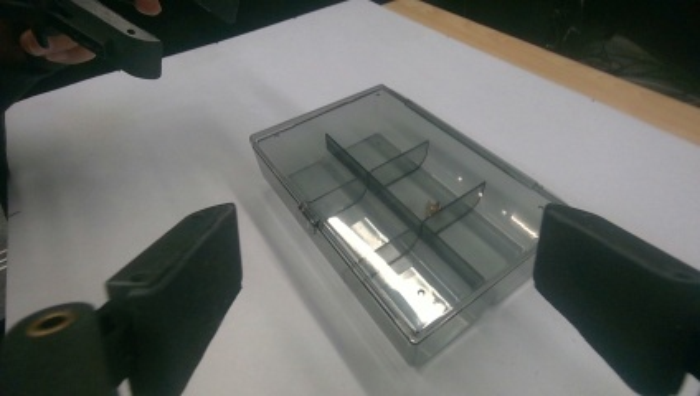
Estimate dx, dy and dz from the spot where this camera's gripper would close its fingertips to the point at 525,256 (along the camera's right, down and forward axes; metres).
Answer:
(0.083, 0.024, 0.075)

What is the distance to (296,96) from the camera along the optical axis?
0.389m

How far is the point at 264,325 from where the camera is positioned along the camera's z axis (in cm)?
21.5

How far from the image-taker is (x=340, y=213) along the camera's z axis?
272 mm

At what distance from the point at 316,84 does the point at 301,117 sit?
0.139 meters

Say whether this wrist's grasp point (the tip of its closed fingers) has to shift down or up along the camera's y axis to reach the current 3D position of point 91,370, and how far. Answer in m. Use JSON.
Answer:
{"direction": "down", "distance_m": 0.017}

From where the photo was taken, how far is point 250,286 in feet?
0.769

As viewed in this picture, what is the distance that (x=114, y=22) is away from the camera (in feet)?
0.513

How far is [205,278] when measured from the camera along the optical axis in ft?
0.248

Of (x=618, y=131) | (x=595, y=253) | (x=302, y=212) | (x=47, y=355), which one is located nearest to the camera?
(x=47, y=355)

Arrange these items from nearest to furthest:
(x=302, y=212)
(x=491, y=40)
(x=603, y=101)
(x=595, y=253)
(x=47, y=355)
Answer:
(x=47, y=355) → (x=595, y=253) → (x=302, y=212) → (x=603, y=101) → (x=491, y=40)

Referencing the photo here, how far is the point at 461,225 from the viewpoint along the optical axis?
0.256 meters

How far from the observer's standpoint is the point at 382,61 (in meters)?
0.432

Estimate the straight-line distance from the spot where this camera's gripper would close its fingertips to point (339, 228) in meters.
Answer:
0.152

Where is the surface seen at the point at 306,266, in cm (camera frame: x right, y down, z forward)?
(-2.9, 4.7, 24.3)

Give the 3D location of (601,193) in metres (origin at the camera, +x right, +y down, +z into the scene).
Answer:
(0.193, -0.003, 0.273)

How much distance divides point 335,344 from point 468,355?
0.243ft

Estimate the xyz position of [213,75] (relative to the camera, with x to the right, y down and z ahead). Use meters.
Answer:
(-0.165, -0.149, 0.433)

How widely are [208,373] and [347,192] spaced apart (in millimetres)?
153

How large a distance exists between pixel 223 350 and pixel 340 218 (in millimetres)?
117

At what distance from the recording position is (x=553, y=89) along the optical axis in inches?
14.59

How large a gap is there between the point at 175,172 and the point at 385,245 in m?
0.197

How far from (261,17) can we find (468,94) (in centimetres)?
36.6

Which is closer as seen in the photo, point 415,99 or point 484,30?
point 415,99

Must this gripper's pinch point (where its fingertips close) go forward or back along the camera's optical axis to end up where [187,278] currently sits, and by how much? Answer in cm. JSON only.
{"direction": "back", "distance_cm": 4.3}

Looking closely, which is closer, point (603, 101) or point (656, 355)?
point (656, 355)

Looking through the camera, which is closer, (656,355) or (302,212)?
(656,355)
